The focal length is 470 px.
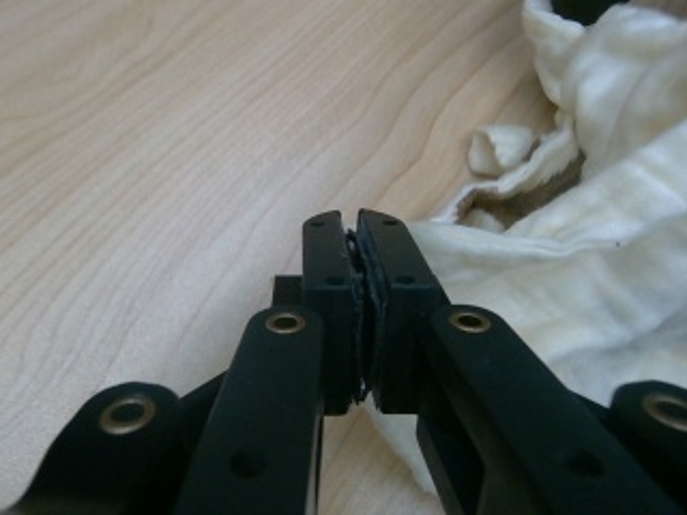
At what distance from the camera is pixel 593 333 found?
11.3 centimetres

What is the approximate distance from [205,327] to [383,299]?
0.251ft

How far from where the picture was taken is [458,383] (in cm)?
6.5

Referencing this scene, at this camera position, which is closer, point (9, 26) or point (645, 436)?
point (645, 436)

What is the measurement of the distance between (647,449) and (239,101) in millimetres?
167

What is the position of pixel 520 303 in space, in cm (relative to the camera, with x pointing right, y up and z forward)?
(4.4, -1.1, 11.8)

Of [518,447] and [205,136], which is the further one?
[205,136]

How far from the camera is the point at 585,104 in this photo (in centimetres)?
15.4

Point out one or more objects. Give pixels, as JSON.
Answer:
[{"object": "cloth", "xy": [634, 194]}]

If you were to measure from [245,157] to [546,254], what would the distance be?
0.106m

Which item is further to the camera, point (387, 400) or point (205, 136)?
point (205, 136)

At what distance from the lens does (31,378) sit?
12.9 cm

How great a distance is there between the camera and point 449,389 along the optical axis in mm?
68

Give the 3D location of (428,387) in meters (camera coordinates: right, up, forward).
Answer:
(0.014, -0.022, 0.078)

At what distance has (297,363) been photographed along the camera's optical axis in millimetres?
67

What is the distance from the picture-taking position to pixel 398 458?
131 mm

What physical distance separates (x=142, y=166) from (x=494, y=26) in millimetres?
163

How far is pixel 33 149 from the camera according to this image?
0.162 metres
